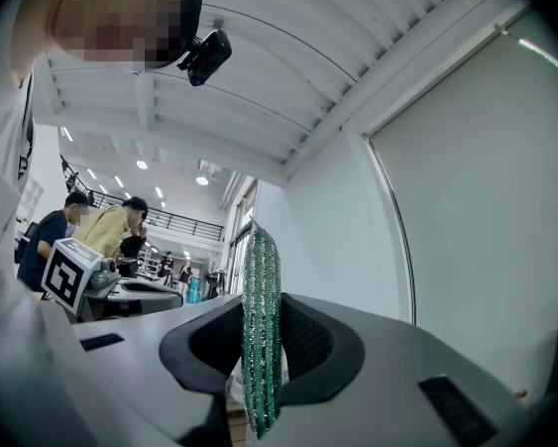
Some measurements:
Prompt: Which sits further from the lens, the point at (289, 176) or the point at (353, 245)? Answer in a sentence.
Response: From the camera's viewpoint, the farther of the point at (353, 245) and the point at (289, 176) is the point at (289, 176).

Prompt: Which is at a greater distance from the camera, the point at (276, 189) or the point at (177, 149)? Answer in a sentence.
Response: Looking at the point at (276, 189) and the point at (177, 149), the one further back is the point at (276, 189).

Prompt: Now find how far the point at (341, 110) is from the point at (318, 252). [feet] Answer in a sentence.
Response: The real-world distance between the point at (318, 252) and the point at (341, 110) is approximately 4.3 ft.

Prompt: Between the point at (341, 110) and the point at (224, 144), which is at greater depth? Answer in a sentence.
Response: Ranking the point at (341, 110) and the point at (224, 144) by depth, the farther comes out as the point at (224, 144).

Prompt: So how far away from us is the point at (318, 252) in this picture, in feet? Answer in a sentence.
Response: In this image, the depth of the point at (318, 252) is roughly 4.1 ft.

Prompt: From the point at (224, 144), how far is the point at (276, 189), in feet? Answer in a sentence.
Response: The point at (224, 144) and the point at (276, 189) sit about 3.4 ft from each other.

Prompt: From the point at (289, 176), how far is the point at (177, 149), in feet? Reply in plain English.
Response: Straight-line distance, the point at (289, 176) to the point at (177, 149): 4.8 ft.

